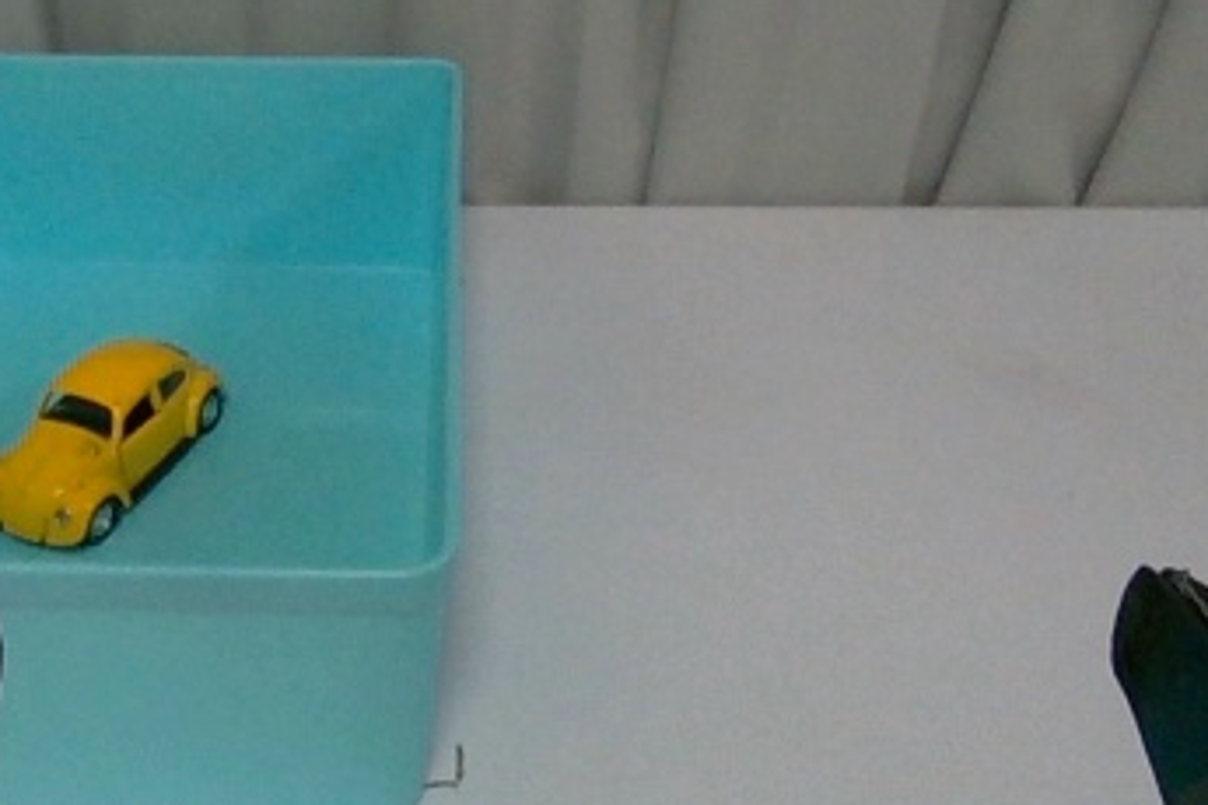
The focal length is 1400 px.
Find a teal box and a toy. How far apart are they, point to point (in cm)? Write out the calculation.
Teal box: pixel (12, 211), depth: about 61.5 cm
Toy: pixel (127, 407), depth: about 46.5 cm
Difference across the image: about 11.0 cm
Depth difference = 61.5 - 46.5 = 15.0 cm
Total distance = sqrt(difference across the image^2 + depth difference^2) = sqrt(11.0^2 + 15.0^2) = 18.6 cm
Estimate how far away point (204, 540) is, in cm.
48.3
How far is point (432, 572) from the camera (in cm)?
31.5
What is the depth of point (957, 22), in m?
0.601
